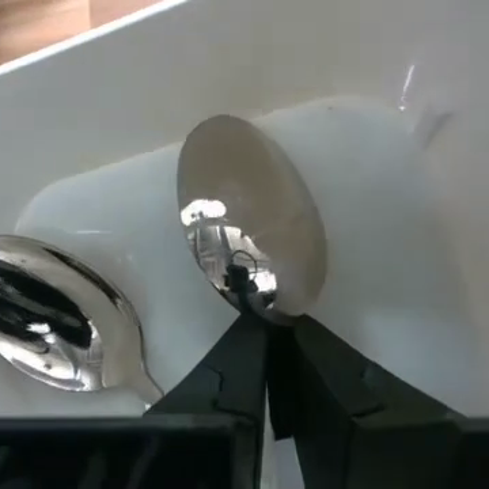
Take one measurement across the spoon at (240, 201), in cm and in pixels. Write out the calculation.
Physical size ≈ 4.7 cm
Edge pixels: (201, 123), (296, 313)
Size in the image = √((296 − 201)² + (313 − 123)²) = 212 px
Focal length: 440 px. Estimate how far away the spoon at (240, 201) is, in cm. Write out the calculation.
Depth = focal length × physical size / size in the image = 440 × 4.7 / 212 = 9.8 cm
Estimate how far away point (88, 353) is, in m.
0.108
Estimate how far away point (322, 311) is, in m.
0.113
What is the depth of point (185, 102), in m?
0.122
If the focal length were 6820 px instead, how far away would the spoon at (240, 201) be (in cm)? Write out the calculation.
Depth = focal length × physical size / size in the image = 6820 × 4.7 / 212 = 151.2 cm
